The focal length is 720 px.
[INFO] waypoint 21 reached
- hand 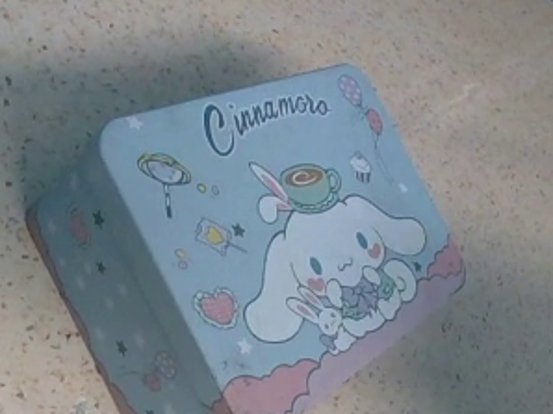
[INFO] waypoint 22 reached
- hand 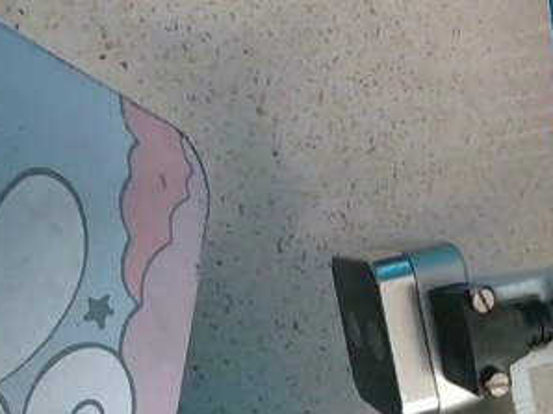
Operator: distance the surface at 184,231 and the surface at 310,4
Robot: 20.9cm
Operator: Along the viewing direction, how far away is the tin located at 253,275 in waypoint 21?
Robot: 27.8cm
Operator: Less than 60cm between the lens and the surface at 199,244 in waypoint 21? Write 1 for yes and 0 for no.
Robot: 1
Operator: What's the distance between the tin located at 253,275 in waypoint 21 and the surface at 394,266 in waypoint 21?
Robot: 8.6cm
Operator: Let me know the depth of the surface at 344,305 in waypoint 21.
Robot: 30.4cm
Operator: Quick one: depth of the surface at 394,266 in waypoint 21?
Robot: 33.5cm
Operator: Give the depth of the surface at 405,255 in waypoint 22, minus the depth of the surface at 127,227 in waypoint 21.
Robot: -9.0cm
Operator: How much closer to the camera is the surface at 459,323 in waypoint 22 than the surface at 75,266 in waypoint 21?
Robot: 13.3cm
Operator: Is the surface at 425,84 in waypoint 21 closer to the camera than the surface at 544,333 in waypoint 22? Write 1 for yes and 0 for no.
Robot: 0
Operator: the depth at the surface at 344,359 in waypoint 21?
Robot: 29.2cm
